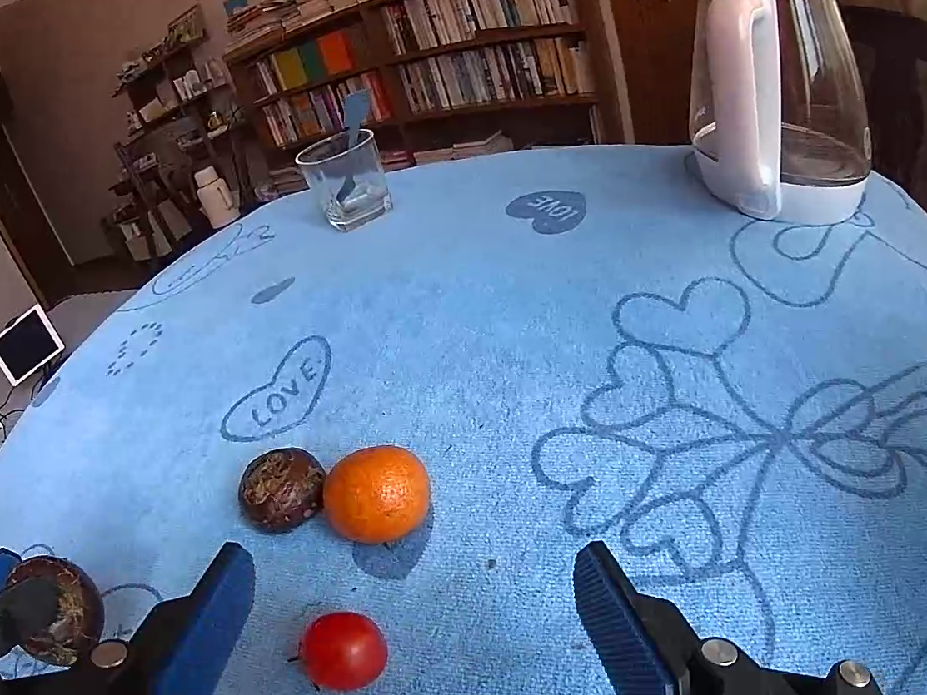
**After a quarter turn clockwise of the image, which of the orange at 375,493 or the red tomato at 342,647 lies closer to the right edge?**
The orange

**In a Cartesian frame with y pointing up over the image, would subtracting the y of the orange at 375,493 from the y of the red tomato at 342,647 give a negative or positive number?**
Negative

